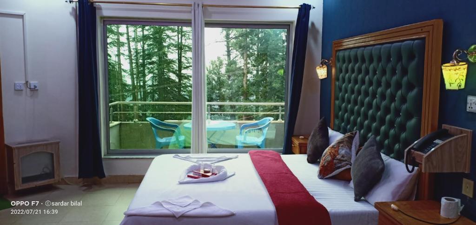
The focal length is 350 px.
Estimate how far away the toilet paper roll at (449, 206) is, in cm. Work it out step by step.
Edges: (450, 197), (450, 218)
Actual size across the line of sight ≈ 12.2 cm
Size in pixels = 218 - 197 = 21 px
Depth = focal length × actual size / size in pixels = 350 × 12.2 / 21 = 203.3 cm
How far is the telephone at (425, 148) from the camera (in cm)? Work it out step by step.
Edges: (405, 167), (447, 129)
Actual size across the line of sight ≈ 34.4 cm
Size in pixels = √((447 - 405)² + (167 - 129)²) = 57 px
Depth = focal length × actual size / size in pixels = 350 × 34.4 / 57 = 211.2 cm
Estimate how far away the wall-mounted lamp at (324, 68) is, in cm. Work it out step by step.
Edges: (326, 59), (319, 79)
Actual size across the line of sight ≈ 24.3 cm
Size in pixels = √((326 - 319)² + (79 - 59)²) = 21 px
Depth = focal length × actual size / size in pixels = 350 × 24.3 / 21 = 405.0 cm
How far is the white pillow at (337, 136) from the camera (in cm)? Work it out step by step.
Edges: (329, 127), (329, 145)
Actual size across the line of sight ≈ 17.9 cm
Size in pixels = 145 - 127 = 18 px
Depth = focal length × actual size / size in pixels = 350 × 17.9 / 18 = 348.1 cm
